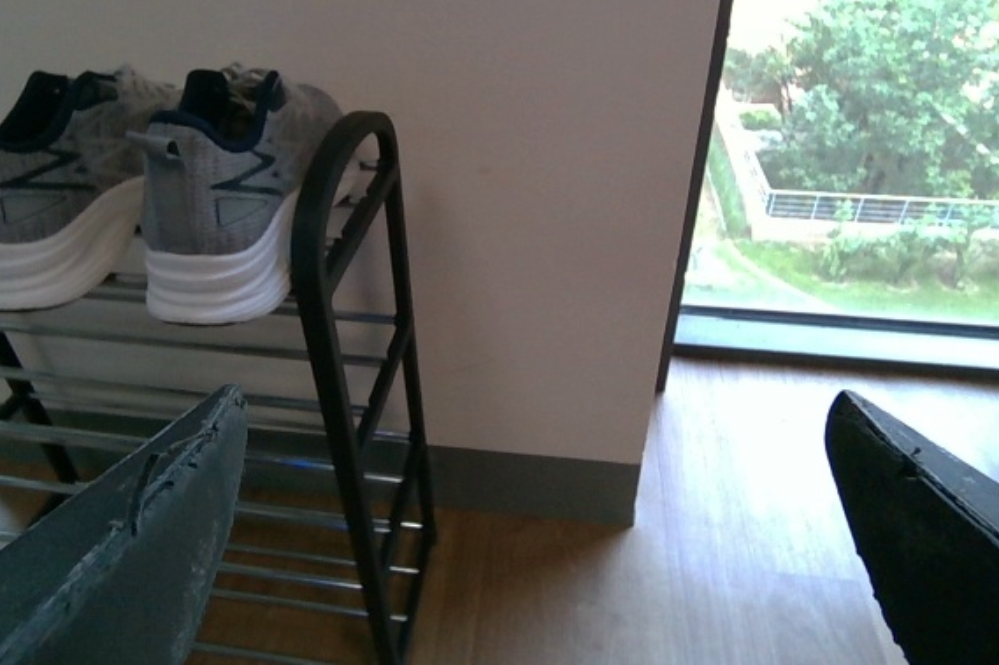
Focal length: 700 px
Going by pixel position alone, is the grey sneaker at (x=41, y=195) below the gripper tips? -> nope
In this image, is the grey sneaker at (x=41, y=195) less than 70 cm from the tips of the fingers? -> yep
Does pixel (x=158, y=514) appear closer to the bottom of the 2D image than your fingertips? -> yep
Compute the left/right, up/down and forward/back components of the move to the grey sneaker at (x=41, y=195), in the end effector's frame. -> left 25.2 cm; down 9.6 cm; forward 27.2 cm
